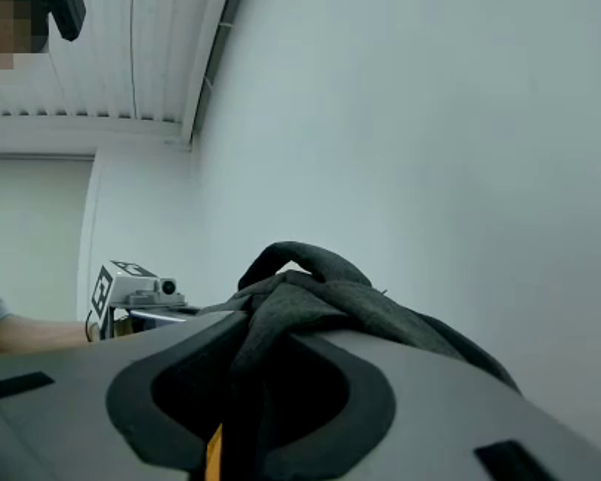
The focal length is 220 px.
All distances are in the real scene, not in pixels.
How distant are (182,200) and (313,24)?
1966 mm

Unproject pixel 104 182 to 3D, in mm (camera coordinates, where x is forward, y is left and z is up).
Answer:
(1586, 1868, 507)

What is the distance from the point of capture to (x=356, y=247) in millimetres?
421

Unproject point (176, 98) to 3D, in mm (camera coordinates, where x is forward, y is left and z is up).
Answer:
(1667, 1163, 1369)

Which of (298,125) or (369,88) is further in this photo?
(298,125)

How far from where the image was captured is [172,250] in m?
1.85

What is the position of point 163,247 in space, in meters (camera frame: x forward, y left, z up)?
(1.817, 1.244, -0.100)

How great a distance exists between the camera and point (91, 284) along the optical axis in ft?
4.66

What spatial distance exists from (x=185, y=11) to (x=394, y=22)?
5.383 ft

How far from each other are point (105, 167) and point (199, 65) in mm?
1392

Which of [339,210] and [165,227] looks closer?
[339,210]

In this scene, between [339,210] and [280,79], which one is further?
[280,79]

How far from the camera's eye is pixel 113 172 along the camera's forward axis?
5.386 ft

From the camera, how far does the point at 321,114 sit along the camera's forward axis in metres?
0.47

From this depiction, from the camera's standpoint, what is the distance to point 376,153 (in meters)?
0.36

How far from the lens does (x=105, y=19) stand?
699 mm

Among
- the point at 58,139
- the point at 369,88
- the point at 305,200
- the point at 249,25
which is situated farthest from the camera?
the point at 58,139

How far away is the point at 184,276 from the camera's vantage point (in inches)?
73.63

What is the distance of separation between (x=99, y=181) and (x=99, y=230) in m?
0.50

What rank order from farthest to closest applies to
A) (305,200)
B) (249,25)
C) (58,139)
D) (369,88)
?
(58,139) → (249,25) → (305,200) → (369,88)

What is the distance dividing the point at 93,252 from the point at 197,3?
2.19 metres

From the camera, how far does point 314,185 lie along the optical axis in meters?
0.52

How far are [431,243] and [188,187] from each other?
2.23 meters
